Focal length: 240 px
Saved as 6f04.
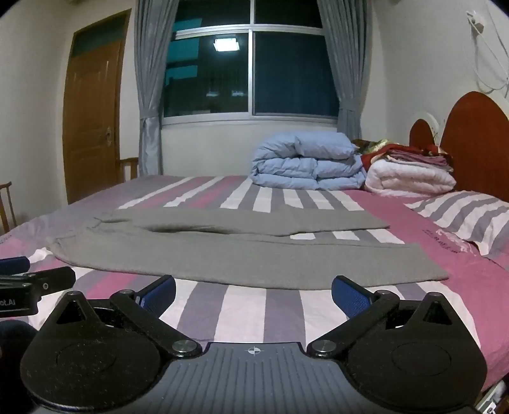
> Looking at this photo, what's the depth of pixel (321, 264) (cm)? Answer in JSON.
{"result_cm": 38.6}
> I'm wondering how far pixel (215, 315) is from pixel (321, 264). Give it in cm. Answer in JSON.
{"result_cm": 20.4}
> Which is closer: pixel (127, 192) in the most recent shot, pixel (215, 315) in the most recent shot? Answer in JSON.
{"result": "pixel (215, 315) in the most recent shot"}
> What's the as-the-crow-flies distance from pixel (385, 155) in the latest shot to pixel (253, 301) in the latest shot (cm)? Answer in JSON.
{"result_cm": 95.2}
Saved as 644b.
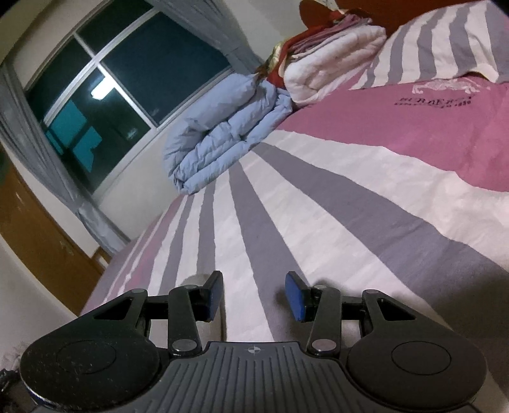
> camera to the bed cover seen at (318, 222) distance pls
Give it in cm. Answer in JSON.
{"result_cm": 23.4}
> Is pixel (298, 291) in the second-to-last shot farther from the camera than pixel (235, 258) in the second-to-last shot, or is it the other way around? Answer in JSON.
{"result": "pixel (235, 258) in the second-to-last shot"}
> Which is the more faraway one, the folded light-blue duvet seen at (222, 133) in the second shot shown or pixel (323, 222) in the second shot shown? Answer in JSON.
{"result": "folded light-blue duvet seen at (222, 133) in the second shot shown"}
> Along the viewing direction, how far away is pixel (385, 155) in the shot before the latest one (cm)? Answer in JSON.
{"result_cm": 92.1}
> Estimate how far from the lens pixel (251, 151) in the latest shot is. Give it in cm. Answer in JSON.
{"result_cm": 71.9}
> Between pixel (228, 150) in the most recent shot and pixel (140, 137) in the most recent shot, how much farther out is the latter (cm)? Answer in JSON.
{"result_cm": 76.4}
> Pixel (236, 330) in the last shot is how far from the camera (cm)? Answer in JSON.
{"result_cm": 19.7}
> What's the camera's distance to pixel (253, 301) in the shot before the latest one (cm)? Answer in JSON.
{"result_cm": 29.5}
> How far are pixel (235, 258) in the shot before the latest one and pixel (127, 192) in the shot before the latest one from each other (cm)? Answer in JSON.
{"result_cm": 85.5}
